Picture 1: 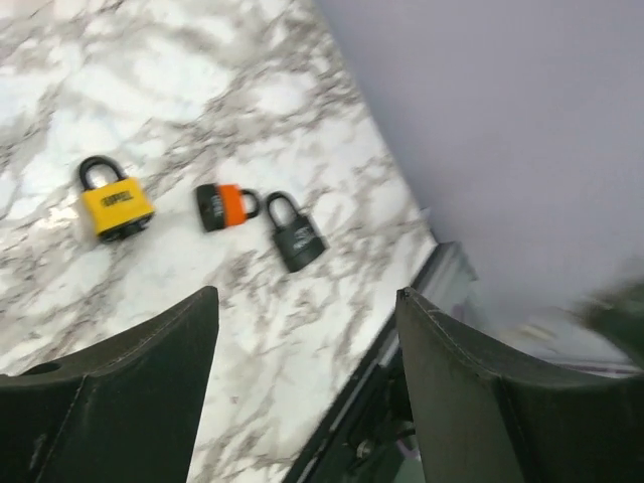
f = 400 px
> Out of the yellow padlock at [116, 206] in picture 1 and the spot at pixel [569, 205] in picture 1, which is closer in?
the yellow padlock at [116, 206] in picture 1
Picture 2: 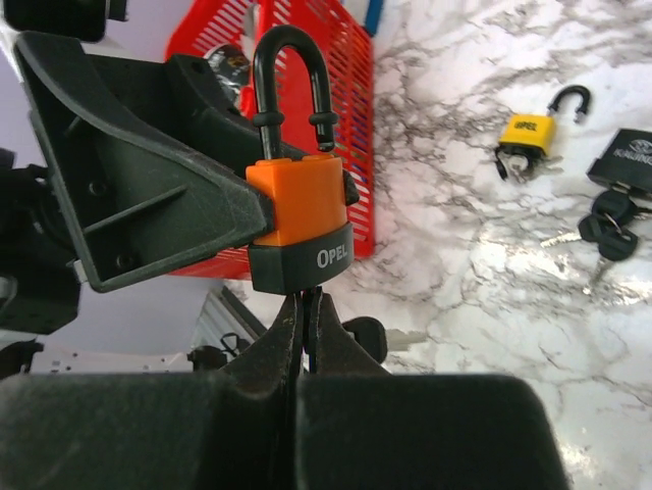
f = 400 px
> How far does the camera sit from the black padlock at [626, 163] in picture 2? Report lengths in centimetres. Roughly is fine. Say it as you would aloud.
thirty-three centimetres
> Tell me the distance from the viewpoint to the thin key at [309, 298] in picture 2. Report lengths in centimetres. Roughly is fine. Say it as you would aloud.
thirteen centimetres
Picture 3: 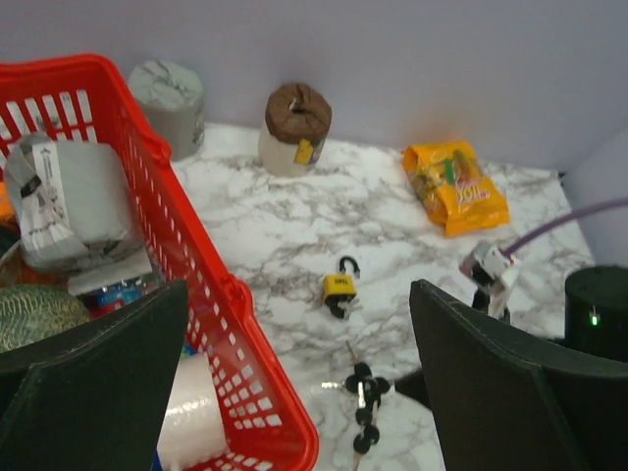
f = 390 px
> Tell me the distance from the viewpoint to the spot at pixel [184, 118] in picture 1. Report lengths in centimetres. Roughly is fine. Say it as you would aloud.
thirty-nine centimetres
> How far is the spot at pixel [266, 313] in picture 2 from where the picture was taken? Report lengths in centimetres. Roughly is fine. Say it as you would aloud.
seventy-two centimetres
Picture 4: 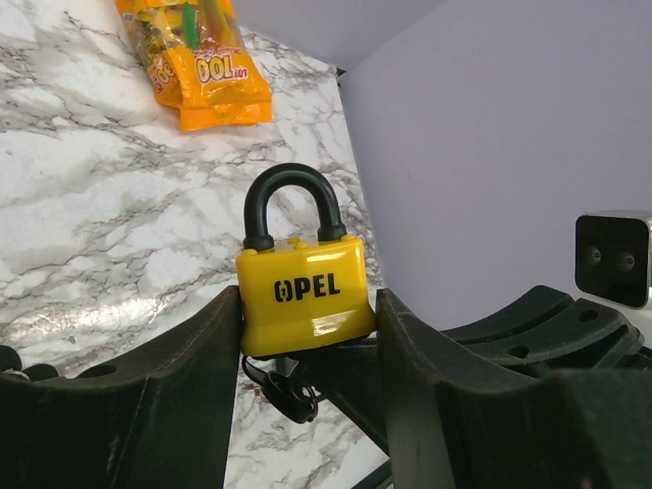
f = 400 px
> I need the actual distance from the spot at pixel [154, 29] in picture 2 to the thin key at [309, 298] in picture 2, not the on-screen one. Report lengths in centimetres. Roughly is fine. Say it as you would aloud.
seventy-four centimetres
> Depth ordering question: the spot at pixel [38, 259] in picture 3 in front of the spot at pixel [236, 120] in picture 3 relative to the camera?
yep
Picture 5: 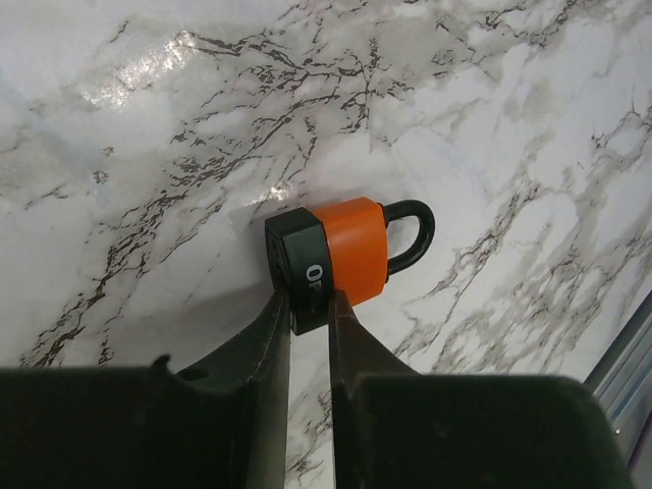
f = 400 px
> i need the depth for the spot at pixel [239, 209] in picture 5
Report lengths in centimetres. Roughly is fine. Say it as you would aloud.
fifteen centimetres
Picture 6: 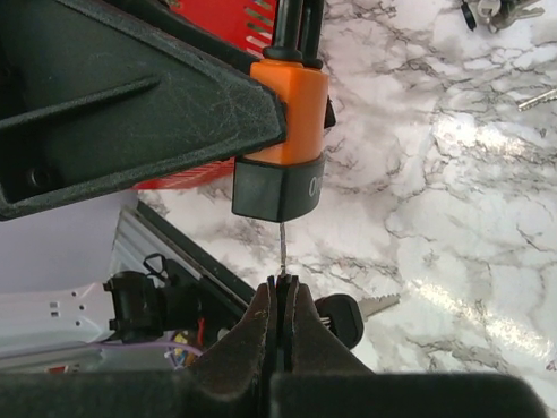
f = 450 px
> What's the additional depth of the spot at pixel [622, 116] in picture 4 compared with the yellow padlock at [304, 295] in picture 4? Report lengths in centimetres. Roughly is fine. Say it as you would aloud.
thirty-nine centimetres
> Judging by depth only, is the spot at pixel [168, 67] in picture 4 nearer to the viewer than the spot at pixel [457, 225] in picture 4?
yep
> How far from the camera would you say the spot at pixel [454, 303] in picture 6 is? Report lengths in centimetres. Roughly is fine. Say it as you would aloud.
thirty-eight centimetres
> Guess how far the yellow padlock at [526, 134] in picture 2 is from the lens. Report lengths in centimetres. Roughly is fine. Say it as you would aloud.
forty centimetres
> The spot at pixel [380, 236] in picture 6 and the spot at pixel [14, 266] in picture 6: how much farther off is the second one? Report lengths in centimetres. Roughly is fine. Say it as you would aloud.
thirty-three centimetres
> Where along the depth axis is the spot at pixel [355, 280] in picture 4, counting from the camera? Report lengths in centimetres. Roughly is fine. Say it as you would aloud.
fourteen centimetres
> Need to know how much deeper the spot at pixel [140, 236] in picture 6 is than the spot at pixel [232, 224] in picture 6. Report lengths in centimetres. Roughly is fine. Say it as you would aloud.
eighteen centimetres
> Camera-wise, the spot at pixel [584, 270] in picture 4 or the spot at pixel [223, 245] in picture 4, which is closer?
the spot at pixel [584, 270] in picture 4
